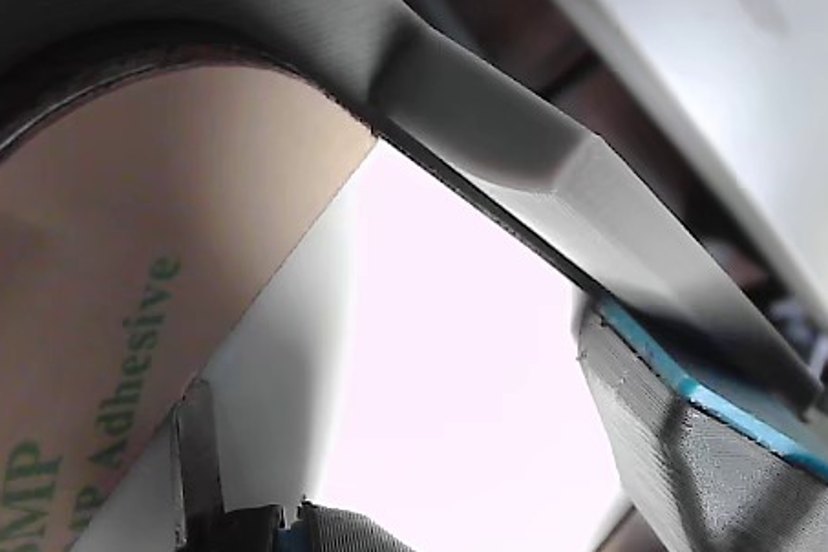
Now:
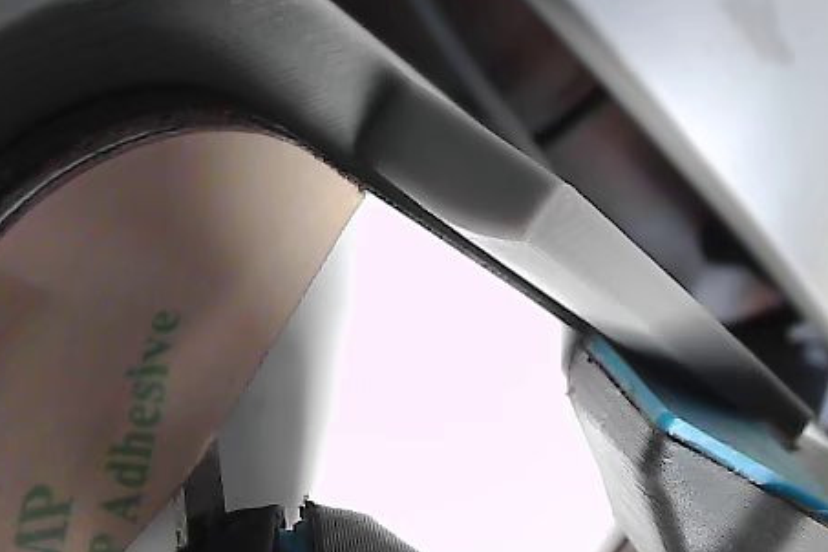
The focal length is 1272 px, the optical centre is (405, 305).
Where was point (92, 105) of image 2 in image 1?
[95, 39]
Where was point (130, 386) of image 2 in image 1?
[126, 338]
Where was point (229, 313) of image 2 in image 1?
[231, 263]
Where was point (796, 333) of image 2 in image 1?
[780, 309]
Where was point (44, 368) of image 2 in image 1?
[37, 317]
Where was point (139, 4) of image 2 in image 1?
out of view
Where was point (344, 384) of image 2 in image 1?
[347, 342]
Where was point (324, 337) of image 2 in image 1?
[328, 291]
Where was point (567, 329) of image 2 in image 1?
[579, 293]
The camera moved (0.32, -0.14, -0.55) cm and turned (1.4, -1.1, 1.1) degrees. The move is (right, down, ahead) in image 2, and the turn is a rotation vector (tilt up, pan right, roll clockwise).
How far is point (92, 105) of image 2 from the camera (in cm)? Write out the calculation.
Match in image 1: (95, 39)
Lens distortion: too large to triangulate
Depth by eye ≈ 10.0 cm
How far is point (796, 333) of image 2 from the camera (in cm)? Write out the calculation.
Match in image 1: (780, 309)
Lens distortion: too large to triangulate
Depth by eye ≈ 48.7 cm
